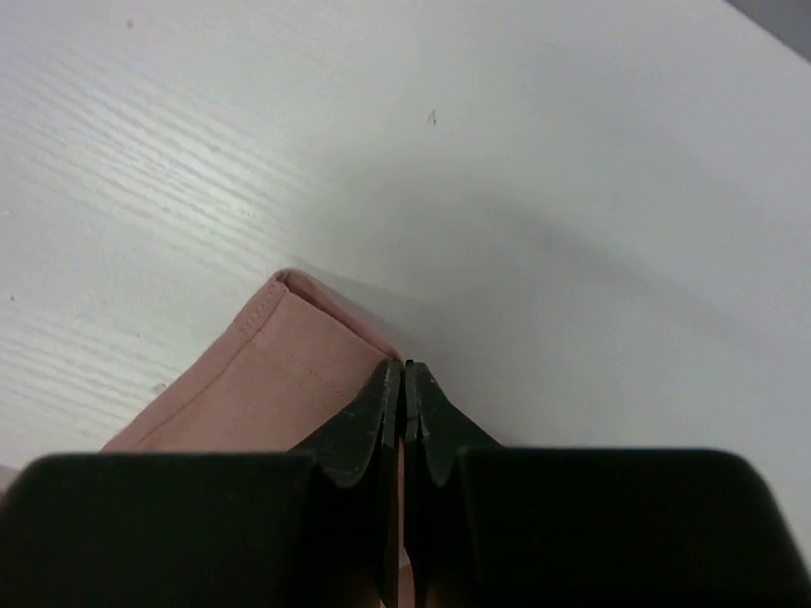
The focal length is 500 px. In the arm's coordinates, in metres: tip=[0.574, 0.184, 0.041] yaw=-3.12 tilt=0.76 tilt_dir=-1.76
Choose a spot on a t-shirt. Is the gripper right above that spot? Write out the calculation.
T-shirt: at (274, 385)
Spot straight below the gripper: (387, 352)
Gap right in the picture ≈ -0.038 m
Gap up in the picture ≈ -0.007 m
Picture right, in the arm's axes = (cos(yaw), sin(yaw)) = (cos(-3.12), sin(-3.12)) = (-1.000, -0.022)
Picture up, in the arm's axes = (-sin(yaw), cos(yaw)) = (0.022, -1.000)
Move = gap right × picture right + gap up × picture up = -0.038 × (-1.000, -0.022) + (-0.007) × (0.022, -1.000) = (0.038, 0.008) m
Target = tip + move = (0.574, 0.184) + (0.038, 0.008) = (0.612, 0.192) m
Distance to move = √(0.038² + 0.008²) = 0.039 m
Lined up (within 0.02 m)? 0.039 ≥ 0.02, so no
